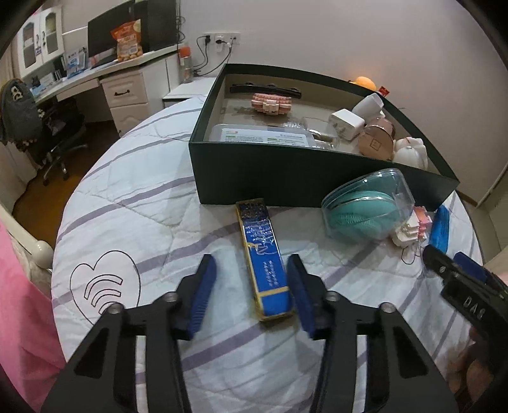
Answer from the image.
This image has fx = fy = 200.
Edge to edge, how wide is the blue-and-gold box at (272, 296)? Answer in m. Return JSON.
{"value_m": 0.020}

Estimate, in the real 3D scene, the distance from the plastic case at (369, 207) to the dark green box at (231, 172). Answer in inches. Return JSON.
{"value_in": 3.5}

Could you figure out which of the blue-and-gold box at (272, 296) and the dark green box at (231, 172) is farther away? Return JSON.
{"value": "dark green box"}

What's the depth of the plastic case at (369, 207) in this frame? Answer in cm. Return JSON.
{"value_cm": 10.5}

